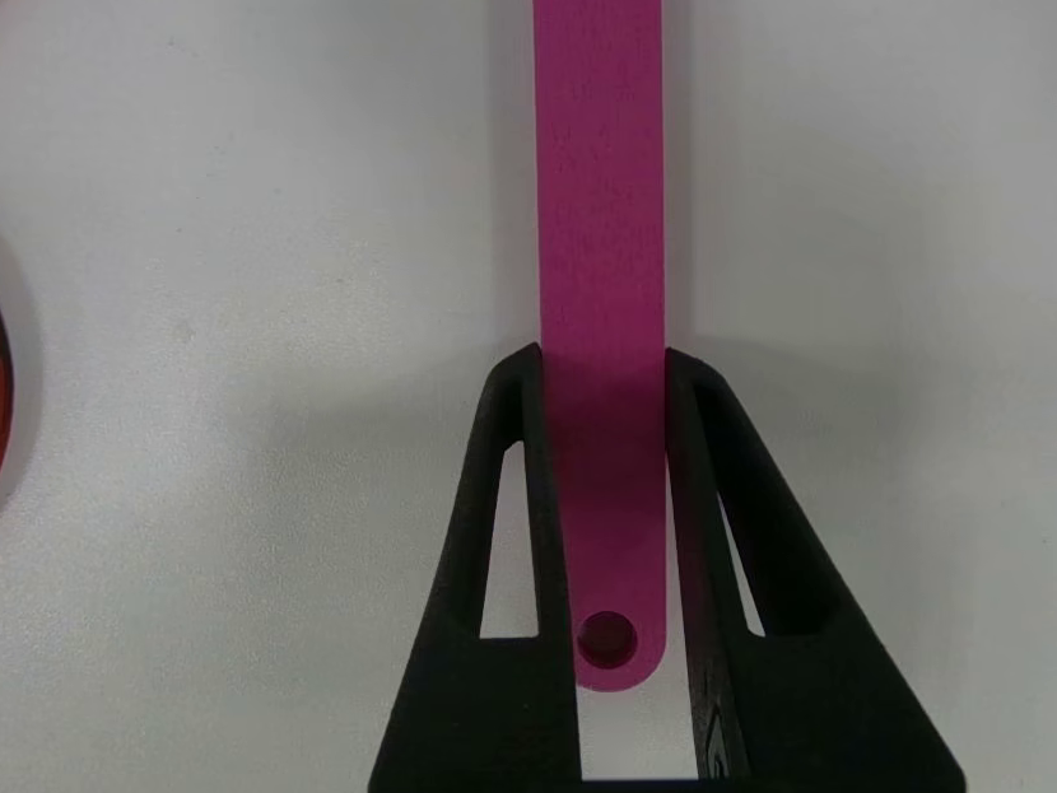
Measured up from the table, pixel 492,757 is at 6.1cm.
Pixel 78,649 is 0.0cm above the table.
